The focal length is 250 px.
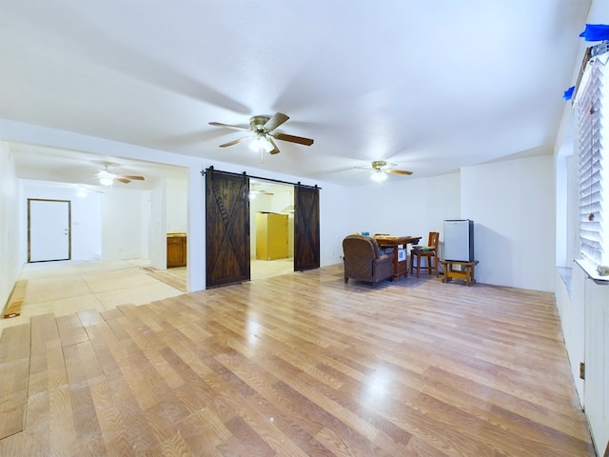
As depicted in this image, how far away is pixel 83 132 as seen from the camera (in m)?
3.35

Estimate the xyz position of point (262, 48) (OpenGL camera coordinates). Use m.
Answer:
(-0.30, 1.26, -1.74)

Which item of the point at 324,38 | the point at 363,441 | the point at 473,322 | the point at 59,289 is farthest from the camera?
the point at 59,289

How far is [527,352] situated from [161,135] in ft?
15.9

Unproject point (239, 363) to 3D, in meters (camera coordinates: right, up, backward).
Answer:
(-0.56, -1.16, -2.15)

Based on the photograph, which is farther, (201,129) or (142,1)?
(201,129)

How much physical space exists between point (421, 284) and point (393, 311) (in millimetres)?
1896

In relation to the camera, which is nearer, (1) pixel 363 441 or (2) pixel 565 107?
(1) pixel 363 441

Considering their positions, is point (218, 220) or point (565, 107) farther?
point (218, 220)

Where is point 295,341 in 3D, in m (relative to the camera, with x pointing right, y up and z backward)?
(-0.09, -1.15, -2.54)

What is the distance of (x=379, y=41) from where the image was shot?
1.67 meters

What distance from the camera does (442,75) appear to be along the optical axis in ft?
6.73

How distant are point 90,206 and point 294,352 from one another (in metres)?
10.3

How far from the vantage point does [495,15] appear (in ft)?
4.83

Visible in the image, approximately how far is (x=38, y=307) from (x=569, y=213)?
7.43 meters

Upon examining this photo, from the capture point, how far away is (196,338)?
262cm

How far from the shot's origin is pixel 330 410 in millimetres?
1581

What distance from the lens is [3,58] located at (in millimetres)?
1834

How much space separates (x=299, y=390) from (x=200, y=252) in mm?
3461

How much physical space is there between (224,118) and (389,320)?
3.12m

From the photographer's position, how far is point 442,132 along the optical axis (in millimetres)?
3297

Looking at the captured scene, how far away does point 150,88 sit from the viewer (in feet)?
7.36

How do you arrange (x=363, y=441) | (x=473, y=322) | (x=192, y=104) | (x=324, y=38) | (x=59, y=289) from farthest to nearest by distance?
(x=59, y=289) → (x=473, y=322) → (x=192, y=104) → (x=324, y=38) → (x=363, y=441)
